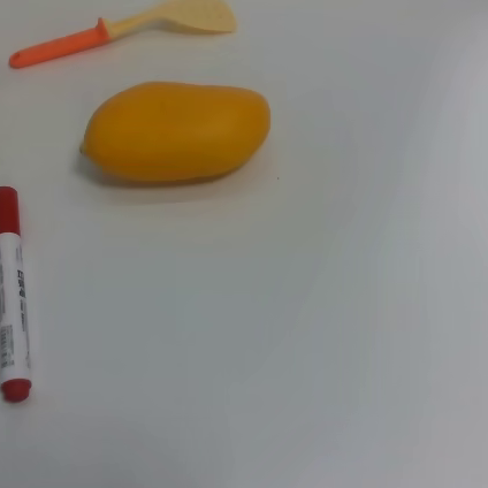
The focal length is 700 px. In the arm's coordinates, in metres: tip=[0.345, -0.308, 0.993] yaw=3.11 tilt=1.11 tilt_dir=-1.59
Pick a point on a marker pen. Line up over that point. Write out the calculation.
Marker pen: pixel (13, 342)
Spot straight below the gripper: below the picture
Error right in the picture ≈ -0.135 m
Error up in the picture ≈ 0.168 m
Picture right, in the arm's axes = (cos(yaw), sin(yaw)) = (cos(3.11), sin(3.11)) = (-1.000, 0.032)
Picture up, in the arm's axes = (-sin(yaw), cos(yaw)) = (-0.032, -1.000)
Move = error right · picture right + error up · picture up = -0.135 · (-1.000, 0.032) + 0.168 · (-0.032, -1.000) = (0.130, -0.172) m
New position = tip + move = (0.345, -0.308) + (0.130, -0.172) = (0.475, -0.480) m
Distance to move = √(0.130² + (-0.172)²) = 0.216 m
Lined up to begin with (within 0.02 m)? 0.216 ≥ 0.02, so no
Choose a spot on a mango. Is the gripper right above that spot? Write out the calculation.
Mango: pixel (161, 130)
Spot straight below the gripper: below the picture
Error right in the picture ≈ -0.052 m
Error up in the picture ≈ 0.284 m
Picture right, in the arm's axes = (cos(yaw), sin(yaw)) = (cos(3.11), sin(3.11)) = (-1.000, 0.032)
Picture up, in the arm's axes = (-sin(yaw), cos(yaw)) = (-0.032, -1.000)
Move = error right · picture right + error up · picture up = -0.052 · (-1.000, 0.032) + 0.284 · (-0.032, -1.000) = (0.043, -0.286) m
New position = tip + move = (0.345, -0.308) + (0.043, -0.286) = (0.388, -0.594) m
Distance to move = √(0.043² + (-0.286)²) = 0.289 m
Lined up (within 0.02 m)? 0.289 ≥ 0.02, so no
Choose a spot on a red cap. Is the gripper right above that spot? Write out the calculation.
Red cap: pixel (2, 198)
Spot straight below the gripper: below the picture
Error right in the picture ≈ -0.155 m
Error up in the picture ≈ 0.262 m
Picture right, in the arm's axes = (cos(yaw), sin(yaw)) = (cos(3.11), sin(3.11)) = (-1.000, 0.032)
Picture up, in the arm's axes = (-sin(yaw), cos(yaw)) = (-0.032, -1.000)
Move = error right · picture right + error up · picture up = -0.155 · (-1.000, 0.032) + 0.262 · (-0.032, -1.000) = (0.147, -0.267) m
New position = tip + move = (0.345, -0.308) + (0.147, -0.267) = (0.492, -0.575) m
Distance to move = √(0.147² + (-0.267)²) = 0.305 m
Lined up (within 0.02 m)? 0.305 ≥ 0.02, so no
